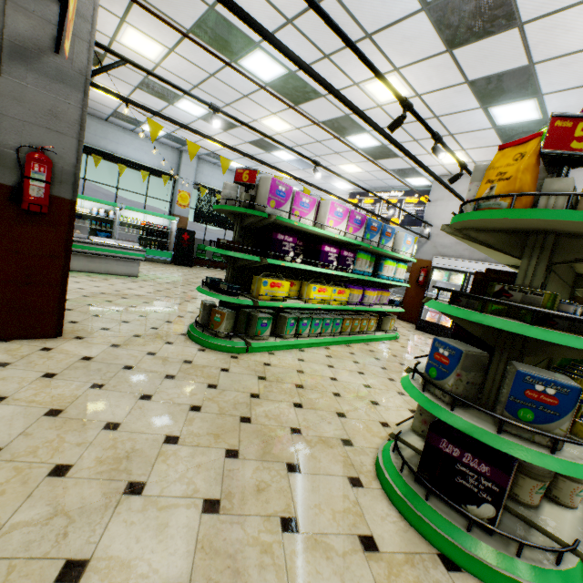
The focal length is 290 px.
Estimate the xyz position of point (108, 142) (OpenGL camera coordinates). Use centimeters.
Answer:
(-704, 574, -1124)

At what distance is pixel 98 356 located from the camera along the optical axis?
10.1 ft

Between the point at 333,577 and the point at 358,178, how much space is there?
12.1 m

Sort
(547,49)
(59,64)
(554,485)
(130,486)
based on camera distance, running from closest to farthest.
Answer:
(130,486) → (554,485) → (59,64) → (547,49)

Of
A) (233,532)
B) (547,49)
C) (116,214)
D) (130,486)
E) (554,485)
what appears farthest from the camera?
(116,214)

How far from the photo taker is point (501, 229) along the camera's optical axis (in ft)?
6.05

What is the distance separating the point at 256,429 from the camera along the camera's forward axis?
2.40 meters

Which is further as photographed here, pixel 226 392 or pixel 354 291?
pixel 354 291

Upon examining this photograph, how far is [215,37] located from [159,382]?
5987 mm

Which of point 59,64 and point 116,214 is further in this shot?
point 116,214

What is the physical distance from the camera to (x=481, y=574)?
151 cm

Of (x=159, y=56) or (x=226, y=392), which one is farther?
(x=159, y=56)

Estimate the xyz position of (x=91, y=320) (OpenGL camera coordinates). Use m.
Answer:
(-2.82, -0.40, -4.11)

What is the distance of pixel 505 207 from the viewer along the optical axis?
1.74 metres

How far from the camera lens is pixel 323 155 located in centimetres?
995

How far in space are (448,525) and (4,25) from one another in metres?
5.14

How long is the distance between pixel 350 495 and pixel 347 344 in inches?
148

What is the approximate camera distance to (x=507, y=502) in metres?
1.92

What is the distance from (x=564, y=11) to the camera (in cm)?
355

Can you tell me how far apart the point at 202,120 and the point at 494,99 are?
25.3 ft

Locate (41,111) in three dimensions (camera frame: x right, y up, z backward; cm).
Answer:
(-243, 175, -283)

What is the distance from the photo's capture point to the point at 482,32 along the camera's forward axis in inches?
160

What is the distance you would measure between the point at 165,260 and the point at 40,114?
407 inches
